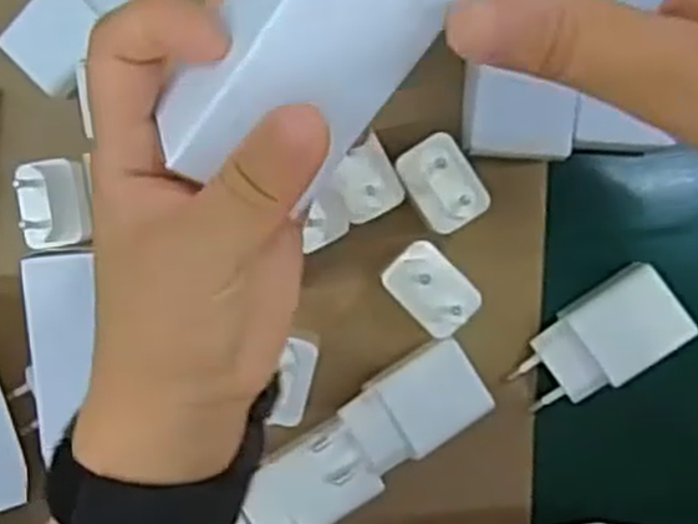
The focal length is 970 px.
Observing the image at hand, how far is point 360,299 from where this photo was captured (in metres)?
0.47

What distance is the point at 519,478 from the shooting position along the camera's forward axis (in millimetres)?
481

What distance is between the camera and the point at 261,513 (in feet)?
1.45

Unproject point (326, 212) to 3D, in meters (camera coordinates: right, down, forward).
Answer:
(-0.012, -0.021, 0.409)

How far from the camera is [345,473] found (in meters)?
0.44

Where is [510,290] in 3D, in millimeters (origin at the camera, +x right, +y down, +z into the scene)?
(73, 14, 475)

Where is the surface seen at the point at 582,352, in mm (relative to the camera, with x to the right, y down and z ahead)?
(101, 41, 455)

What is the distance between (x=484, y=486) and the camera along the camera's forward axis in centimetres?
48.2

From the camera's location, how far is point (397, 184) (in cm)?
42.7

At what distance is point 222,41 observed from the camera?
23.7 centimetres

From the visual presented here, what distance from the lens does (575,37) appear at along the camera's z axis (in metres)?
0.21

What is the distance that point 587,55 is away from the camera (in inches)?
8.42
